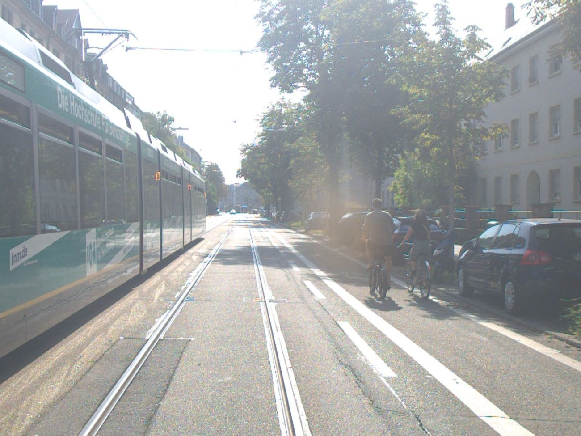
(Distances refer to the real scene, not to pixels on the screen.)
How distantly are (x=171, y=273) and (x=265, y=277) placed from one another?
2.45m

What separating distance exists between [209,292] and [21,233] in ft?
23.6

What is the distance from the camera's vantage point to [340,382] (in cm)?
662

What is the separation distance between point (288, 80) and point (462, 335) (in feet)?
99.8

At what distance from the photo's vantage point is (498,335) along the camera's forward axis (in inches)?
393

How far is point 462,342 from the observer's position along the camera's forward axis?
30.0ft

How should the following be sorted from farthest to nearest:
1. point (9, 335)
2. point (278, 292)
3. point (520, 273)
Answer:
point (278, 292) → point (520, 273) → point (9, 335)

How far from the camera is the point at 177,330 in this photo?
30.6ft

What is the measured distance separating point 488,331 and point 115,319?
523cm

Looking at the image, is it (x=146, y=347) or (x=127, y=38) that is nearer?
(x=146, y=347)

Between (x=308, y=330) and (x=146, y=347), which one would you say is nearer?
(x=146, y=347)

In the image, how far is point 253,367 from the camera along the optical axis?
7.36m

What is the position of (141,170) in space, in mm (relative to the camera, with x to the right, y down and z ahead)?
(-3067, -928, 14774)

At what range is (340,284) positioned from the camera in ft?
52.5

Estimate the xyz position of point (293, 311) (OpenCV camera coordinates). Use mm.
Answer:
(46, 1380, 11222)

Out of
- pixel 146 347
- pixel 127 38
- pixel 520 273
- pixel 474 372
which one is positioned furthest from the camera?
pixel 127 38

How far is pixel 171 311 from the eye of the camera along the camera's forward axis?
11.5 meters

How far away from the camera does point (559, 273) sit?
10790mm

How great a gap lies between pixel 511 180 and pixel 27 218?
38378 mm

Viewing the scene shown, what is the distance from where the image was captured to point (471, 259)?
555 inches

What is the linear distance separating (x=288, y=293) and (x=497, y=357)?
6187 mm

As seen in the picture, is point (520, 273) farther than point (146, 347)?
Yes

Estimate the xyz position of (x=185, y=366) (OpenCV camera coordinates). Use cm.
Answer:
(-106, 143, 726)
